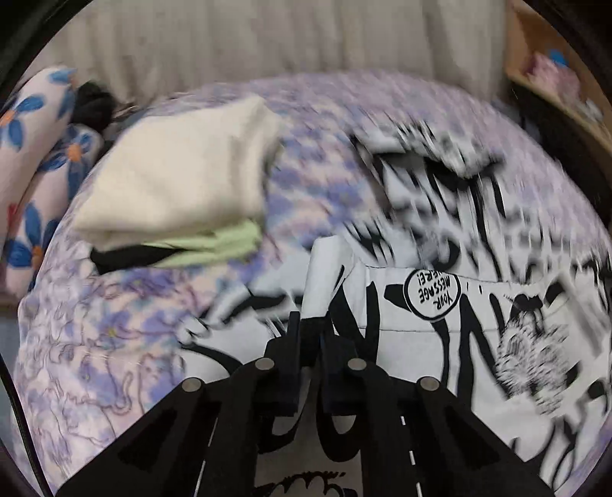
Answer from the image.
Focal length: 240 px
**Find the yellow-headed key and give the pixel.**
I don't see the yellow-headed key anywhere in the frame.

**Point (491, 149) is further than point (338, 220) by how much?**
Point (491, 149) is 11.9 cm farther back.

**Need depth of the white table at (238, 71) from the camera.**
There isn't a white table in this view.

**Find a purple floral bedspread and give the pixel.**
(115, 344)

